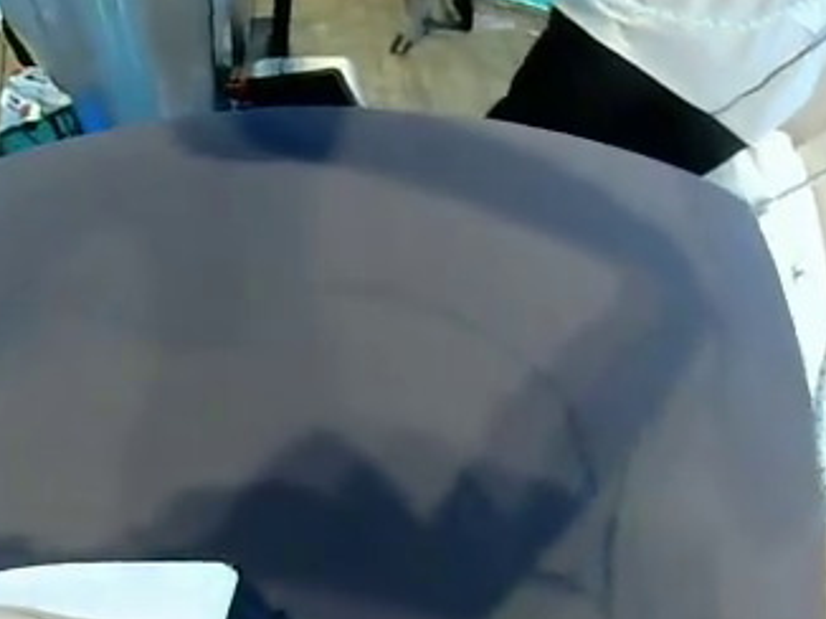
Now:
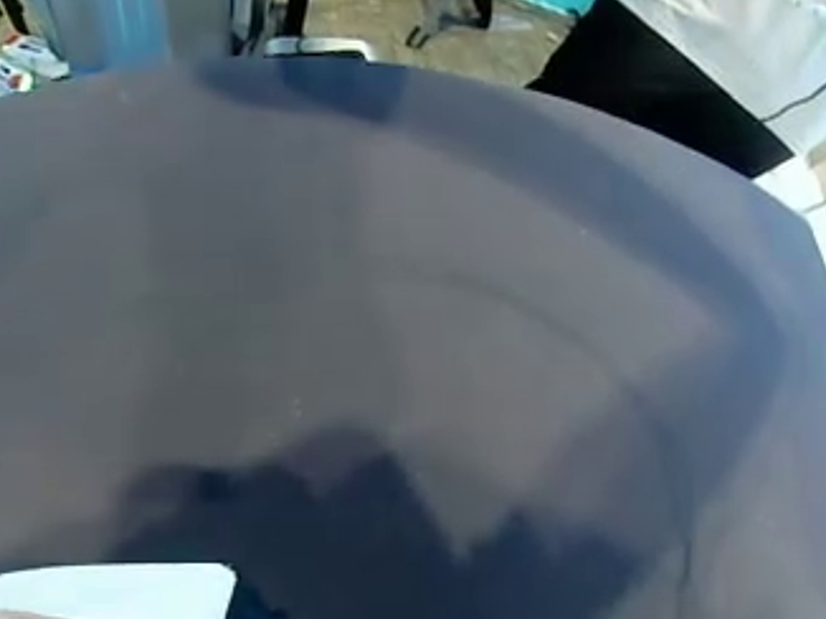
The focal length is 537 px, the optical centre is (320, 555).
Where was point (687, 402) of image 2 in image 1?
[609, 375]
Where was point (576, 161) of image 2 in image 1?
[517, 177]
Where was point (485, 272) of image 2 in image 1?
[425, 279]
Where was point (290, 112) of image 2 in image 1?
[275, 156]
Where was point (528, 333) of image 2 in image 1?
[459, 325]
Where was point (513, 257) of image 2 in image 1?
[450, 265]
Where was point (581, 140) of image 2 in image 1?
[524, 158]
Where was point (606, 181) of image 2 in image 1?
[545, 192]
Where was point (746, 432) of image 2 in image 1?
[672, 401]
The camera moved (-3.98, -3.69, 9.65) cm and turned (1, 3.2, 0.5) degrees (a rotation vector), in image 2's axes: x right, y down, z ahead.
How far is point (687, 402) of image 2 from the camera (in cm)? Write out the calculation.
In image 1: (609, 375)
Lens distortion: too large to triangulate
Estimated depth ~ 29.8 cm
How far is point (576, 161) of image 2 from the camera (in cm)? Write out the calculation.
In image 1: (517, 177)
Lens distortion: too large to triangulate
Estimated depth ~ 28.6 cm
